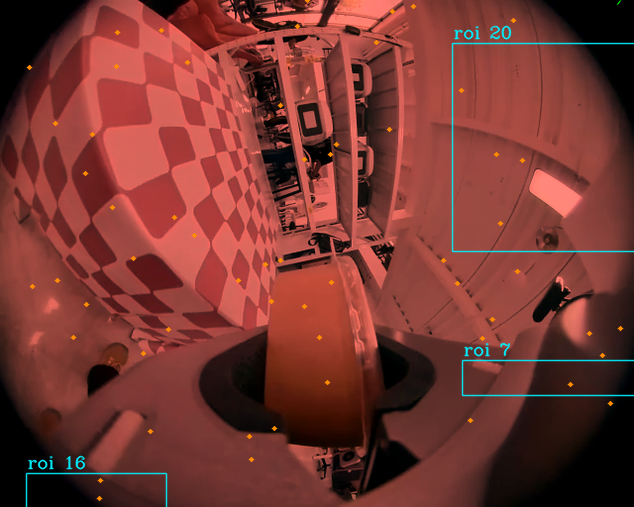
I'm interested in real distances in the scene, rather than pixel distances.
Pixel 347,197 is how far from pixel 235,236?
approximately 149.5 cm

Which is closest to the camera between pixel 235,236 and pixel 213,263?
pixel 213,263

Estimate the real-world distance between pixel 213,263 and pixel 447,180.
approximately 280.7 cm

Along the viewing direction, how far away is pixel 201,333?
approximately 30.4 cm

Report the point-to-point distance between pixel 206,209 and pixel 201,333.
approximately 31.1 cm

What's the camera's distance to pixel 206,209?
approximately 25.1 cm

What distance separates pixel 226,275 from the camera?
approximately 28.8 cm

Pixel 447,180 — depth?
approximately 168.7 cm

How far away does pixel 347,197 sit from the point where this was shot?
approximately 162.3 cm

